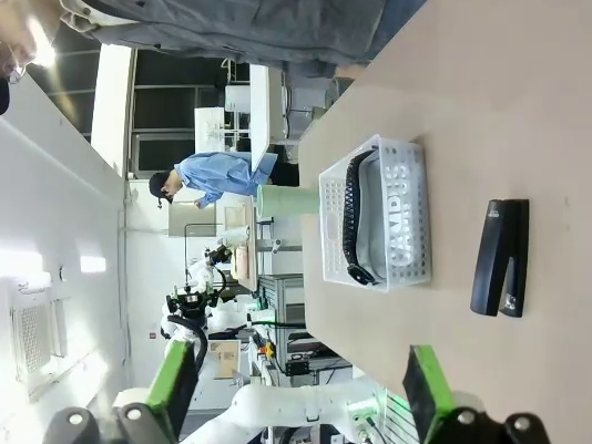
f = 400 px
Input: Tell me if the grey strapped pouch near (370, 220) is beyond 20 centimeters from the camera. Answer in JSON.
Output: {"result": true}
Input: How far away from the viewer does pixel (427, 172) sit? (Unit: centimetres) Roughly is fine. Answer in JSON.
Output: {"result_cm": 57}
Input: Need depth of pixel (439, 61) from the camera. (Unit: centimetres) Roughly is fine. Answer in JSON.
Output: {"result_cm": 49}
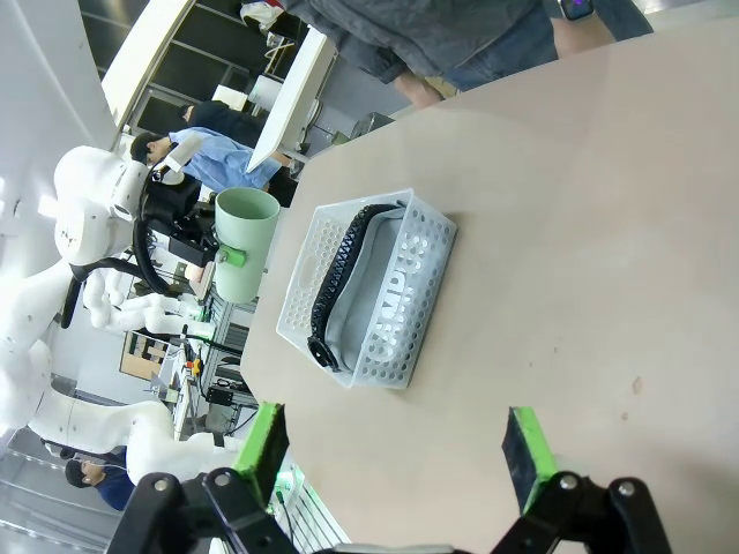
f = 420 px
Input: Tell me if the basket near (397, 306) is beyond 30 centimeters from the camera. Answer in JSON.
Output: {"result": true}
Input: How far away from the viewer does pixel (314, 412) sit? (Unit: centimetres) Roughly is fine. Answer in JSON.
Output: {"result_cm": 68}
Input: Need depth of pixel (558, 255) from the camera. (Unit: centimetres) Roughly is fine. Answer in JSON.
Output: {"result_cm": 32}
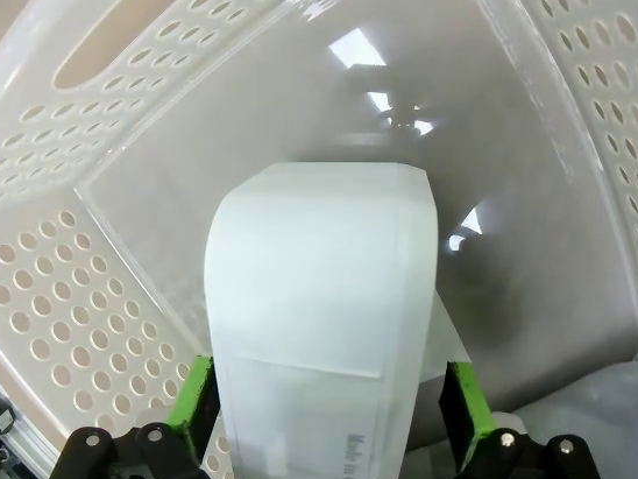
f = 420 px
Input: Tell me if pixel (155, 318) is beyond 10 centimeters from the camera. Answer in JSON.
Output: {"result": true}
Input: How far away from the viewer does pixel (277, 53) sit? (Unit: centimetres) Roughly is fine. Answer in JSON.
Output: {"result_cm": 13}
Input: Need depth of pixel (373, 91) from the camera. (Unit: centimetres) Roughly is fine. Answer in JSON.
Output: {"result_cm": 13}
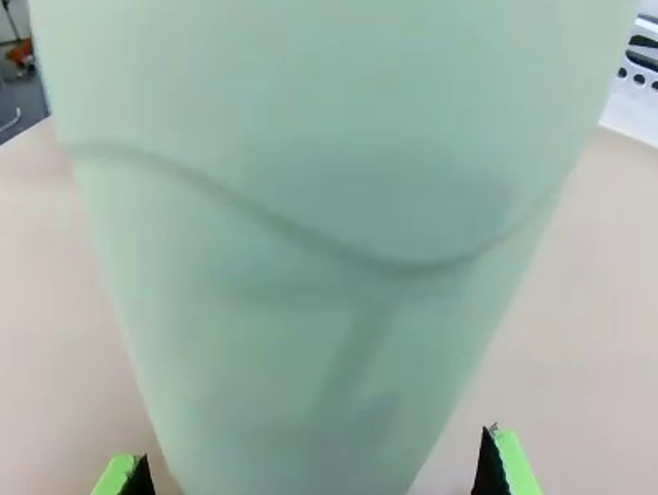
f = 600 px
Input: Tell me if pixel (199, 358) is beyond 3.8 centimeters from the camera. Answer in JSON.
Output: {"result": true}
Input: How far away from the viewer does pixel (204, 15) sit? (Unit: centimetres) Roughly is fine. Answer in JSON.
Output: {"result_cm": 4}
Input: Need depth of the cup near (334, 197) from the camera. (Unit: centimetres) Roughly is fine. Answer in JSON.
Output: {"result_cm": 5}
